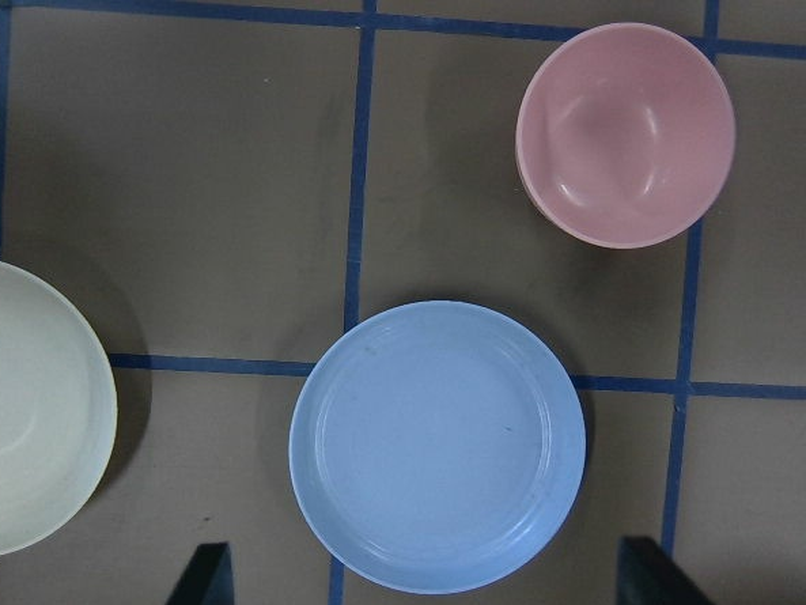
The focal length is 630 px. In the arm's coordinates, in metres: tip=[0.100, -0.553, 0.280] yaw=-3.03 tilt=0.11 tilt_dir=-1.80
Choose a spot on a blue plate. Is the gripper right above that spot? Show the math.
Blue plate: pixel (439, 431)
Going straight down, the gripper lands at: (377, 407)
Error right in the image ≈ 0.043 m
Error up in the image ≈ -0.019 m
Image right, in the arm's axes = (cos(yaw), sin(yaw)) = (cos(-3.03), sin(-3.03)) = (-0.994, -0.111)
Image up, in the arm's axes = (-sin(yaw), cos(yaw)) = (0.111, -0.994)
Move = error right * image right + error up * image up = 0.043 * (-0.994, -0.111) + (-0.019) * (0.111, -0.994) = (-0.045, 0.014) m
Target = tip + move = (0.100, -0.553) + (-0.045, 0.014) = (0.055, -0.539) m
Distance to move = sqrt((-0.045)^2 + 0.014^2) = 0.047 m
Lined up (within 0.02 m)? 0.047 >= 0.02, so no
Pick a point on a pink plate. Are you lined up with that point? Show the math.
Pink plate: pixel (625, 132)
Going straight down, the gripper lands at: (377, 407)
Error right in the image ≈ 0.173 m
Error up in the image ≈ 0.184 m
Image right, in the arm's axes = (cos(yaw), sin(yaw)) = (cos(-3.03), sin(-3.03)) = (-0.994, -0.111)
Image up, in the arm's axes = (-sin(yaw), cos(yaw)) = (0.111, -0.994)
Move = error right * image right + error up * image up = 0.173 * (-0.994, -0.111) + 0.184 * (0.111, -0.994) = (-0.152, -0.202) m
Target = tip + move = (0.100, -0.553) + (-0.152, -0.202) = (-0.052, -0.755) m
Distance to move = sqrt((-0.152)^2 + (-0.202)^2) = 0.253 m
Lined up (within 0.02 m)? 0.253 >= 0.02, so no
